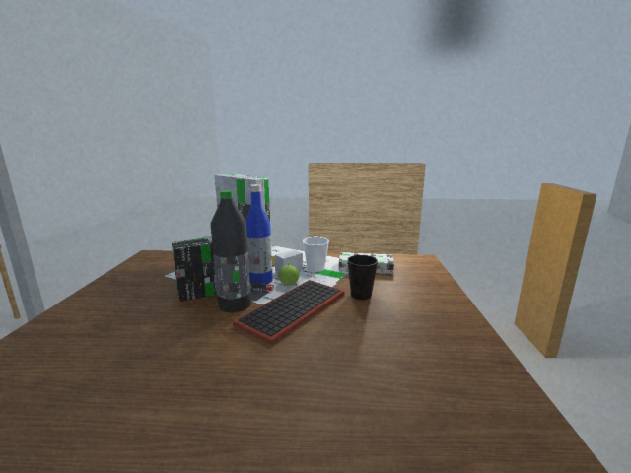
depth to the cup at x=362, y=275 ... 925 millimetres
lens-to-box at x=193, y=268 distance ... 941 millimetres
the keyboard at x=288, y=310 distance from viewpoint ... 868 millimetres
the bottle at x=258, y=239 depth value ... 1004 millimetres
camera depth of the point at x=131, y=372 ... 673 millimetres
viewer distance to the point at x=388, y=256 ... 1176 millimetres
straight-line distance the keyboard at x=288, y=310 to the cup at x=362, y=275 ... 220 millimetres
